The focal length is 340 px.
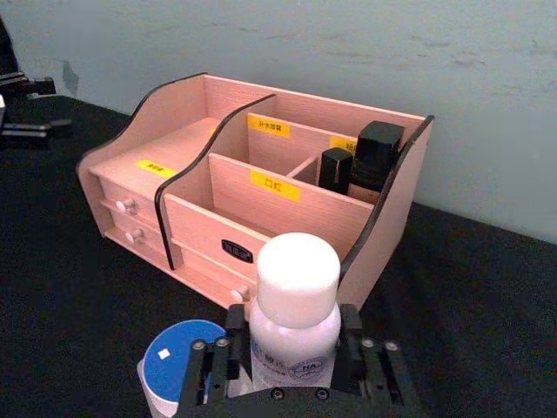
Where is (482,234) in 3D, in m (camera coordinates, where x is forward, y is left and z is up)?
(0.382, -0.232, -0.029)

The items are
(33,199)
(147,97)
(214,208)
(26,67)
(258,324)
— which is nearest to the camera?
(258,324)

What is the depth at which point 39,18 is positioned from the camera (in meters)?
0.705

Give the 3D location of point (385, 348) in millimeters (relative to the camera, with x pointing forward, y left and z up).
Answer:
(134, -43, -55)

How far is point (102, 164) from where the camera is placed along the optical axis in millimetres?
342

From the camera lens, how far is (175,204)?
0.912 ft

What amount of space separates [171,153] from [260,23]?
0.731ft

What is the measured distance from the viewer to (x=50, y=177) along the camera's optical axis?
48.7 cm

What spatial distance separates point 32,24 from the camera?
0.730 m

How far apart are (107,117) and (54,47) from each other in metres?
0.217

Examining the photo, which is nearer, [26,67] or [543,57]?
[543,57]

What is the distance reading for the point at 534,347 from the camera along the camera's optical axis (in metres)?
0.269

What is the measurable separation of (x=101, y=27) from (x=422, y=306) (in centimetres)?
68.6

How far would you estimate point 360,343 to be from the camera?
0.139 metres

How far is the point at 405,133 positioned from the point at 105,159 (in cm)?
29.5

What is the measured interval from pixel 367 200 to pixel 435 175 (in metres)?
0.203

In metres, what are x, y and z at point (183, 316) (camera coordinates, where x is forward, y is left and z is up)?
(0.293, 0.080, -0.092)

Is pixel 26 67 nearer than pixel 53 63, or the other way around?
pixel 53 63

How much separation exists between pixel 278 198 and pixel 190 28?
1.215ft

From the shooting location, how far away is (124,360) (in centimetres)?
26.0

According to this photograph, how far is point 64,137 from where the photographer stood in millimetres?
355

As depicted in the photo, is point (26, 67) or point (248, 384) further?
point (26, 67)

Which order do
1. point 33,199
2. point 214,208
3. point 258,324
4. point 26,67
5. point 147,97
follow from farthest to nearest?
1. point 26,67
2. point 33,199
3. point 147,97
4. point 214,208
5. point 258,324
